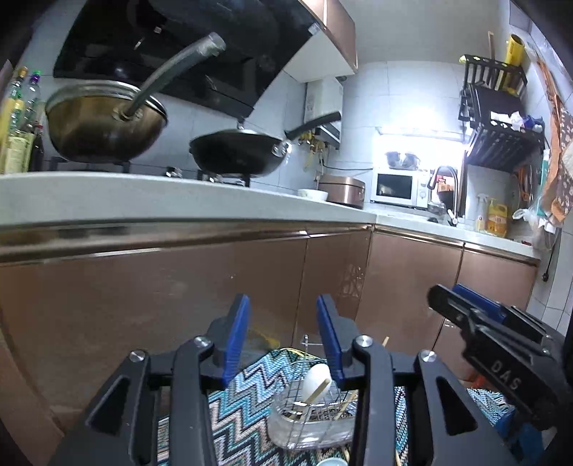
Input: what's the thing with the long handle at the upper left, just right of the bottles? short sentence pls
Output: It's a cooking pan with a lid on it.
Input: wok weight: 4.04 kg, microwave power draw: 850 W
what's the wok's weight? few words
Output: 4.04 kg
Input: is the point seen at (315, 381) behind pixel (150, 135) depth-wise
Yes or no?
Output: no
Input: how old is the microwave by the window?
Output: Can't tell the microwave's age from a photo.
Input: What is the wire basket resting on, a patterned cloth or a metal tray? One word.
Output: Cloth
